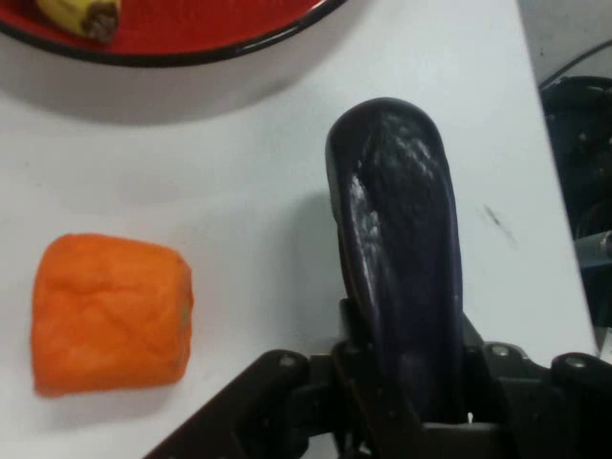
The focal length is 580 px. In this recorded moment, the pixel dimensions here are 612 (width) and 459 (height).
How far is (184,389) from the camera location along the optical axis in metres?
0.234

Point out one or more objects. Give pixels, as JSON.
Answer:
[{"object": "eggplant", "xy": [403, 250]}]
